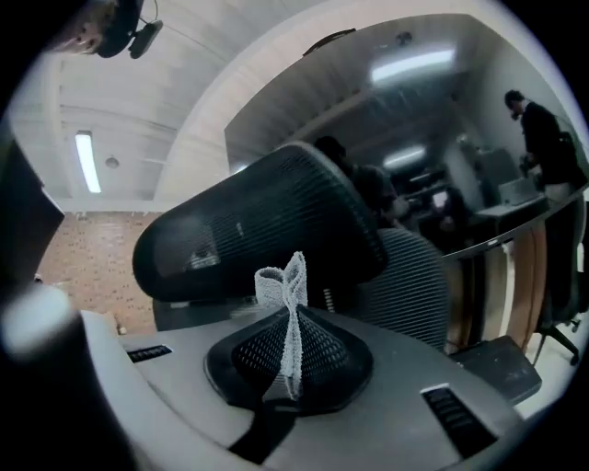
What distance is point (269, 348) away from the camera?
0.07 meters

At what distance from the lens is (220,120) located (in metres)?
1.38

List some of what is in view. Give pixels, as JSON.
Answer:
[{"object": "headrest", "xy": [258, 229]}, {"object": "cloth", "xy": [293, 285]}]

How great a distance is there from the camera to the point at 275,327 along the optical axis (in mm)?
85

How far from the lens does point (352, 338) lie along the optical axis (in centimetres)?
6.2

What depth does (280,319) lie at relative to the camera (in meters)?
0.09

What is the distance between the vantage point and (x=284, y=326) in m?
0.09

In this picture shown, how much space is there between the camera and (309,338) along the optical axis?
8.4cm
